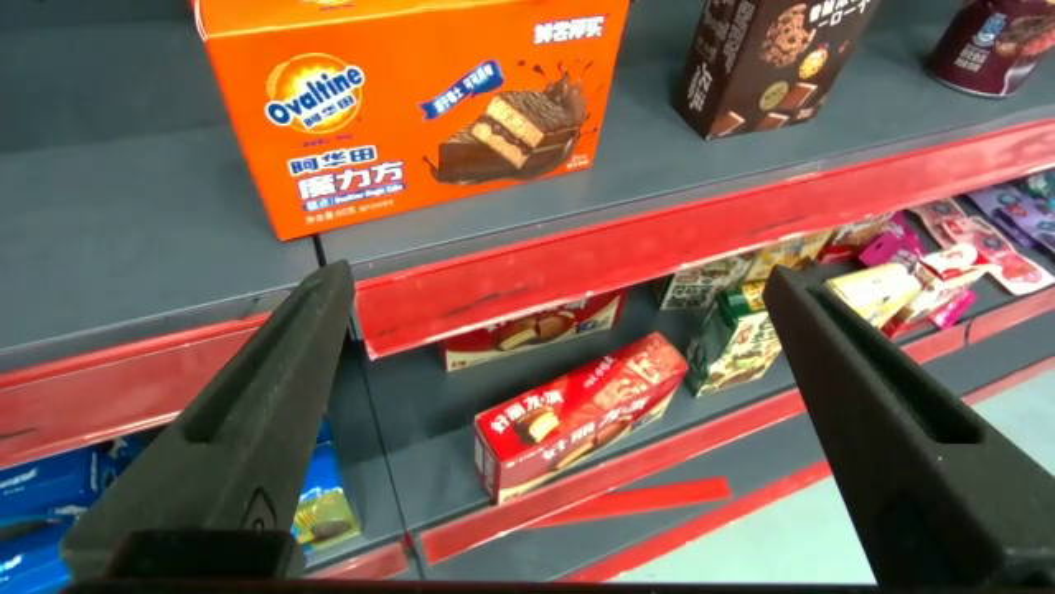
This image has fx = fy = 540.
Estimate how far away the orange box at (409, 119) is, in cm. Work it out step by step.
Actual span ≈ 16.8 cm
Opposite edges: (231, 119), (602, 119)
Span in the image = 602 - 231 = 371 px
Distance = focal length × actual span / span in the image = 540 × 16.8 / 371 = 24.5 cm
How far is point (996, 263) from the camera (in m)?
0.741
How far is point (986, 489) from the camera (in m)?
0.068
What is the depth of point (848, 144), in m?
0.334
